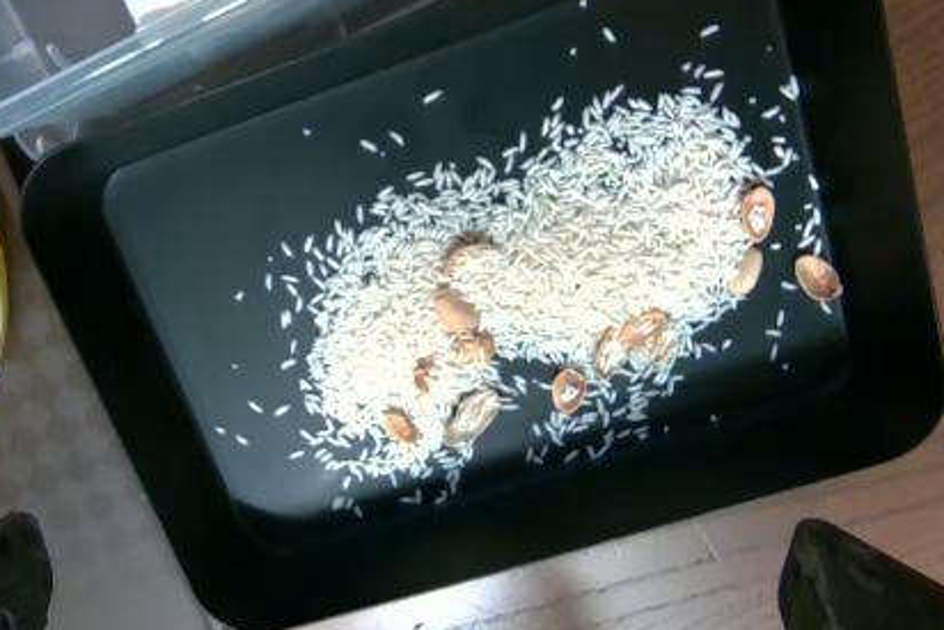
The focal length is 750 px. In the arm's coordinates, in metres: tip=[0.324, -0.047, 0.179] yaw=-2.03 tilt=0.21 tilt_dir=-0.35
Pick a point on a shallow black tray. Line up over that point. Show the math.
Shallow black tray: pixel (166, 202)
Spot straight below the gripper: (419, 294)
Gap right in the picture: about -0.095 m
Gap up in the picture: about 0.034 m
Picture right, in the arm's axes = (cos(yaw), sin(yaw)) = (cos(-2.03), sin(-2.03)) = (-0.443, -0.896)
Picture up, in the arm's axes = (-sin(yaw), cos(yaw)) = (0.896, -0.443)
Move = gap right * picture right + gap up * picture up = -0.095 * (-0.443, -0.896) + 0.034 * (0.896, -0.443) = (0.073, 0.070) m
Goal = tip + move = (0.324, -0.047) + (0.073, 0.070) = (0.397, 0.023) m
Distance to move = sqrt(0.073^2 + 0.070^2) = 0.101 m
Lined up before the move (within 0.02 m)? 0.101 >= 0.02, so no
